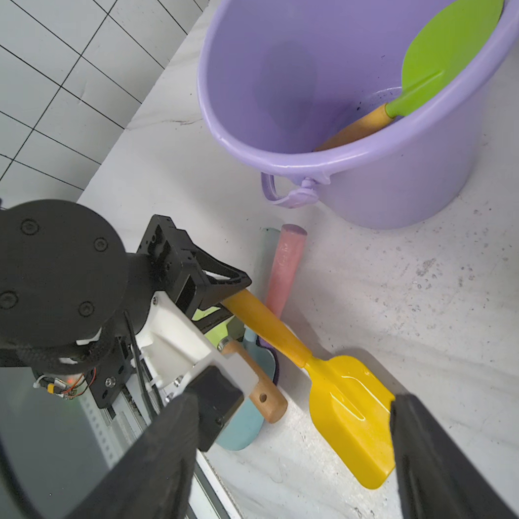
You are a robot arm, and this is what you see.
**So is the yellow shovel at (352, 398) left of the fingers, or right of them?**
right

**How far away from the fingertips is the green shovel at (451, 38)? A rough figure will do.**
about 25 cm

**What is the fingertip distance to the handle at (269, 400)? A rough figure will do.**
about 21 cm

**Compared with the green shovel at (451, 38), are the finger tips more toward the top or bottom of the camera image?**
bottom

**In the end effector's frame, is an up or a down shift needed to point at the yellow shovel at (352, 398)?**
down

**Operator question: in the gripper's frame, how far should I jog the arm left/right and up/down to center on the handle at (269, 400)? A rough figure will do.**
left 2 cm / down 17 cm

